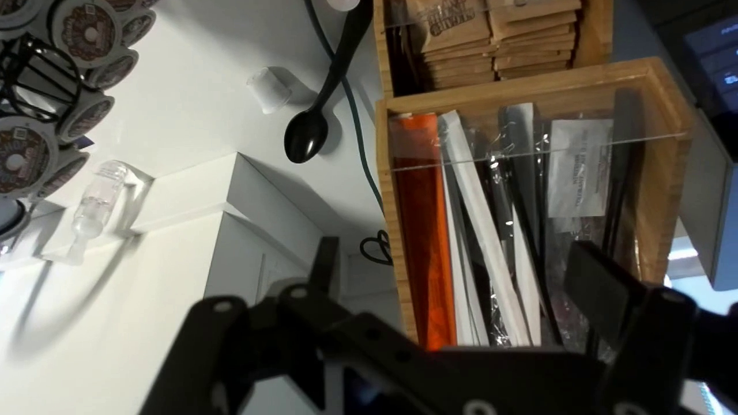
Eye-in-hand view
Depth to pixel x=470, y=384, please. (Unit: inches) 3.0 inches.
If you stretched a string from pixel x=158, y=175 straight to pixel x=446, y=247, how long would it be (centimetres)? 65.4 centimetres.
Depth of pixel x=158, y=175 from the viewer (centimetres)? 76.7 centimetres.
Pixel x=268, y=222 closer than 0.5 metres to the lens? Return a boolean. False
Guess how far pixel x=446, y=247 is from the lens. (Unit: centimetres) 29.0 centimetres.
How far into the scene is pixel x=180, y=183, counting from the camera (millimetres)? 734 millimetres.
